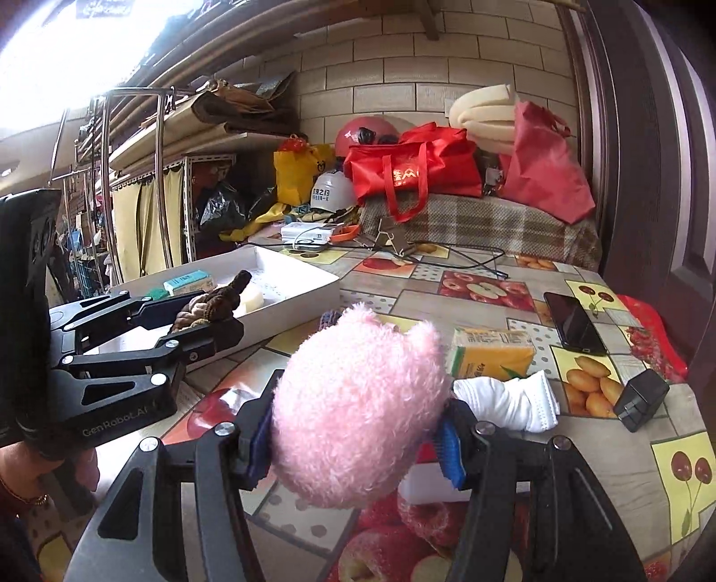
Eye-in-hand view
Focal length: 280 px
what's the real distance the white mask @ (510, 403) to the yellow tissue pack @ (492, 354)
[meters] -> about 0.043 m
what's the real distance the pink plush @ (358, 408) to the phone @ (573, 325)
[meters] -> about 0.385 m
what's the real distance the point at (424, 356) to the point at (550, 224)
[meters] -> about 0.726 m
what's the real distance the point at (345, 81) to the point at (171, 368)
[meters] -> about 1.316 m
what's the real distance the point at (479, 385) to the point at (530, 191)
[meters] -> about 0.661 m
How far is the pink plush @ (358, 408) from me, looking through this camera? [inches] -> about 3.0 in
